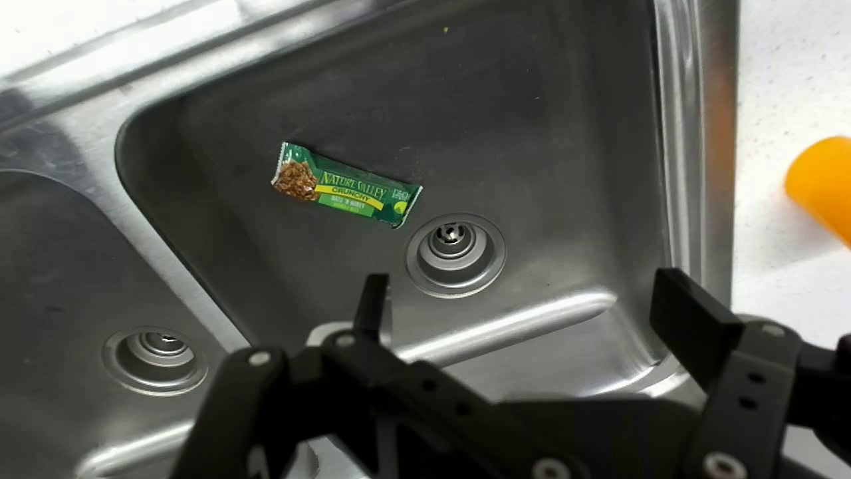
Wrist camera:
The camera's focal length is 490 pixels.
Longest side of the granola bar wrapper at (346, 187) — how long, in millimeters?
I'd say 130 millimeters.
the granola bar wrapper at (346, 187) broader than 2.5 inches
Nope.
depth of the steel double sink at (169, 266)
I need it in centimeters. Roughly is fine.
That's 36 centimeters.
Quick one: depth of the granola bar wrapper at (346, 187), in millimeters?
The granola bar wrapper at (346, 187) sits about 453 millimeters away.
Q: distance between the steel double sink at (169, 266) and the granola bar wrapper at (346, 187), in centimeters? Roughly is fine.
The distance is about 16 centimeters.
